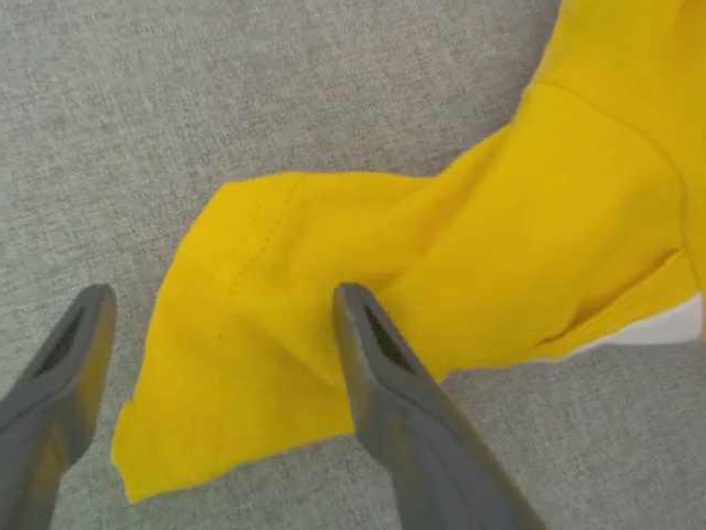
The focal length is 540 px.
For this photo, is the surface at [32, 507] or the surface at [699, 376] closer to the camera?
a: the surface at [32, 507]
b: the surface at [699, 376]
a: the surface at [32, 507]
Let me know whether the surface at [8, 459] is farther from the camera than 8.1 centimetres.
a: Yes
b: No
b: No
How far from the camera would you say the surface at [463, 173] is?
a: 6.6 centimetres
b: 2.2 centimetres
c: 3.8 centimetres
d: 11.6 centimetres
d: 11.6 centimetres
